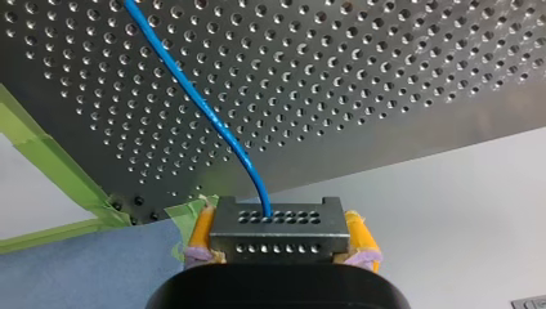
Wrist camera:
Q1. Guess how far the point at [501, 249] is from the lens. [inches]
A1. 23.1

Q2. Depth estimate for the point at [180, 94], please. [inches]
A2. 13.5

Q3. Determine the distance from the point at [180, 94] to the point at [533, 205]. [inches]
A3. 18.0

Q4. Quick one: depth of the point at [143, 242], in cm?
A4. 61.3

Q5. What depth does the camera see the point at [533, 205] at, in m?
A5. 0.497

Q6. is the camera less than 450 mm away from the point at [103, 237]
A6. No.

